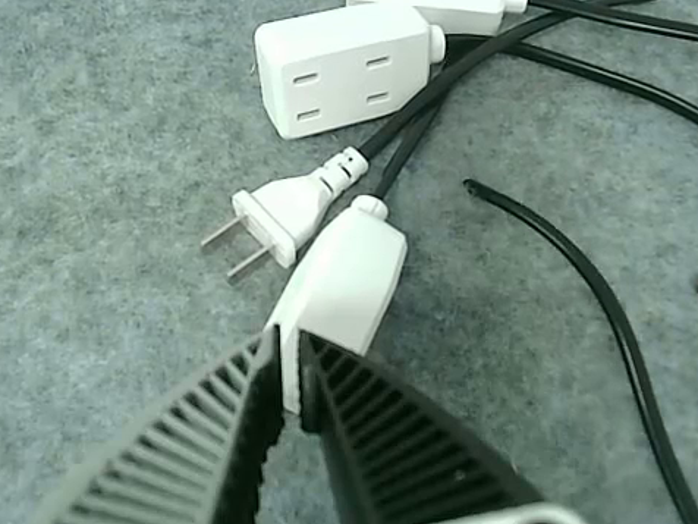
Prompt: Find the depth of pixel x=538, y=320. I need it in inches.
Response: 7.3 inches

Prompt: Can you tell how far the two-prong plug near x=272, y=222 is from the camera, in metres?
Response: 0.174 metres

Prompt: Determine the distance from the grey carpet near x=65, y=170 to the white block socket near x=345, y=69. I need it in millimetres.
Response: 83 millimetres

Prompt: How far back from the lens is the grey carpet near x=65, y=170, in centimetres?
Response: 18.5 centimetres

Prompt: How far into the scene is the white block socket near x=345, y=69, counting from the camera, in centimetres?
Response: 18.1 centimetres

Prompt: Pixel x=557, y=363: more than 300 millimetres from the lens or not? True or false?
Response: false

